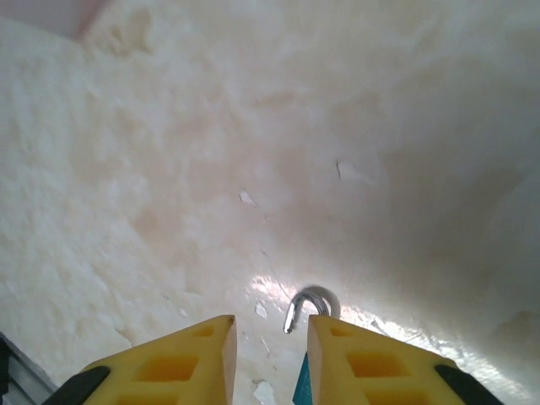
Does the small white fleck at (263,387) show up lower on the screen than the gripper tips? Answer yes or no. Yes.
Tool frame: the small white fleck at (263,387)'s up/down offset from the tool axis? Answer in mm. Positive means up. -78
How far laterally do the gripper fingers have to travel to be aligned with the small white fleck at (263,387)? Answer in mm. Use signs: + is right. -4
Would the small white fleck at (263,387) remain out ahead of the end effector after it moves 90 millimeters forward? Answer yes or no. No.
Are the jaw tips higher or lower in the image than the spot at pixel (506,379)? Higher.
